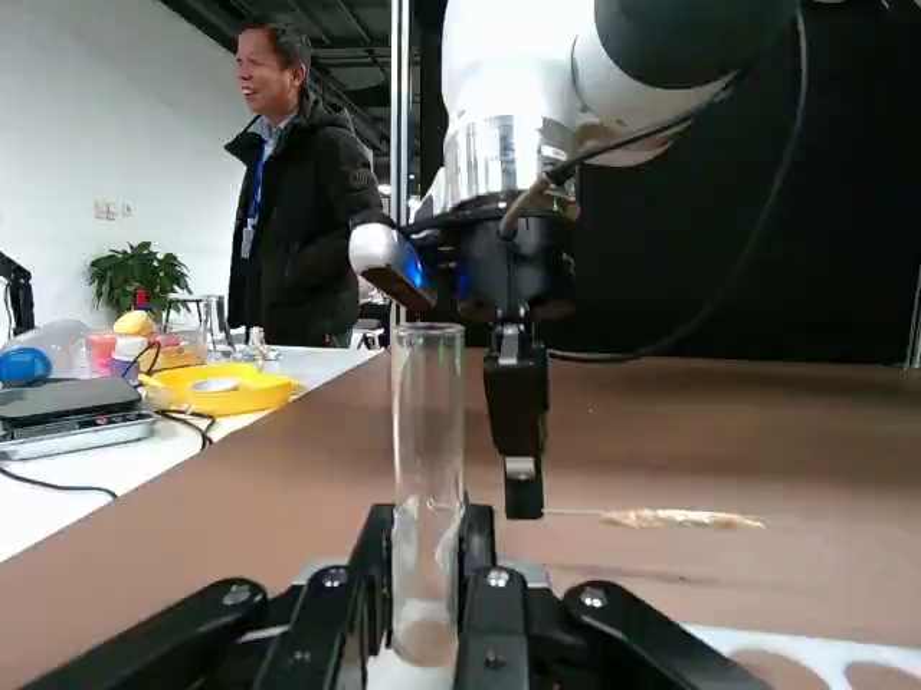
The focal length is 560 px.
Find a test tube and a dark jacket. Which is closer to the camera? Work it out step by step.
Test tube: pixel (426, 352), depth ≈ 14.5 cm
Dark jacket: pixel (295, 286), depth ≈ 134.4 cm
Depths: 14.5 < 134.4
Closer to the camera: test tube
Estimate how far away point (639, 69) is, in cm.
26.4
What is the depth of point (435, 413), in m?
0.149
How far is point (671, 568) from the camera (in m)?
0.371
